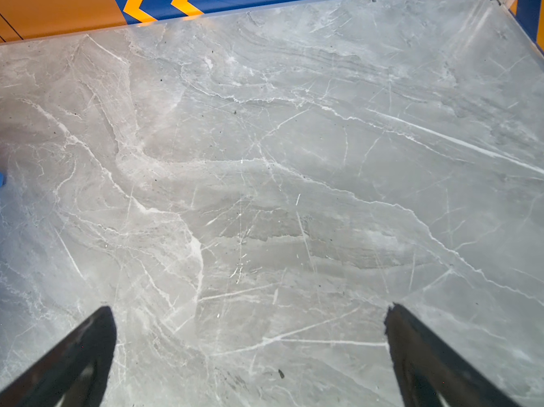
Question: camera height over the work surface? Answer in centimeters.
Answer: 24.8 cm

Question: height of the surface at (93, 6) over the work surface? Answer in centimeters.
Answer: 1.6 cm

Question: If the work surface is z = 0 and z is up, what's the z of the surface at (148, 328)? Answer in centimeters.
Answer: 0.0 cm

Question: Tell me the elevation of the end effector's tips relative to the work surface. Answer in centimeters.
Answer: 14.2 cm

